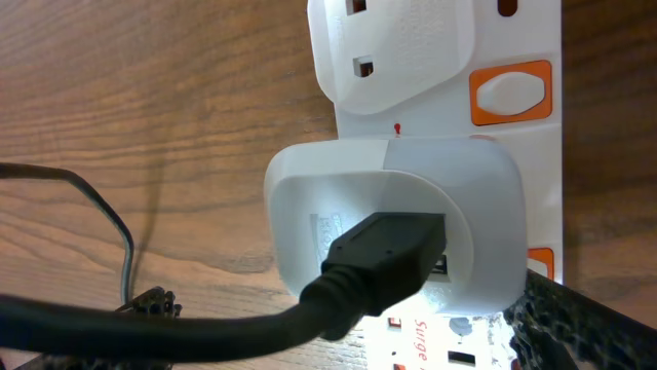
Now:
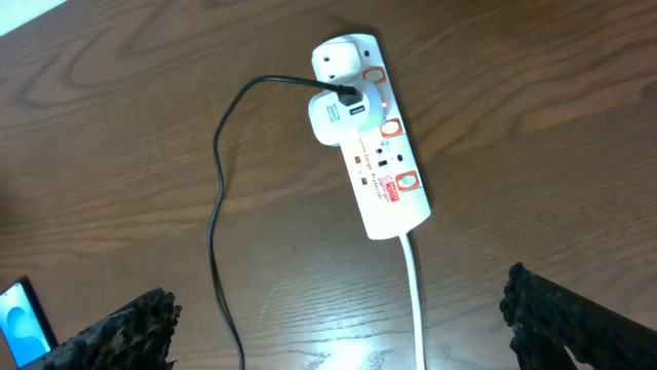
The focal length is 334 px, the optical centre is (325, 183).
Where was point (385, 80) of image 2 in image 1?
[543, 114]
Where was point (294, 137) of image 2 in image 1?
hidden
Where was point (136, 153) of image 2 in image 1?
[23, 126]
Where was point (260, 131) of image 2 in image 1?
[201, 144]
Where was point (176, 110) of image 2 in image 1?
[66, 61]
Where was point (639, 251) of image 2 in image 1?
out of view
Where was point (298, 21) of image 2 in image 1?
out of view
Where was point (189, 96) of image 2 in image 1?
[83, 35]
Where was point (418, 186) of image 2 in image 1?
out of view
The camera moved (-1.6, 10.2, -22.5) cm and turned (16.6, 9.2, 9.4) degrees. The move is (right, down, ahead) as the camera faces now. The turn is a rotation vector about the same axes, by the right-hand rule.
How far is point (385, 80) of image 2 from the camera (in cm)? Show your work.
Match in image 1: (543, 114)
Lens distortion: small
With the camera's turn undone = (543, 114) rotated by (-16.6, -9.2, -9.4) degrees = (464, 186)
Parallax in y = 186 - 80 = 106 px
Pixels from centre = 186 - 183 = 3 px
Depth = (focal length * move down - pixels from centre * move ahead) / parallax = (334 * 10.2 - 3 * (-22.5)) / 106 = (3406.8 - (-67.5)) / 106 = 3474.3 / 106 = 32.8 cm
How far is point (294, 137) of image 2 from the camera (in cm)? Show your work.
Match in image 1: hidden, so can't triangulate
Estimated depth ~ 37.5 cm
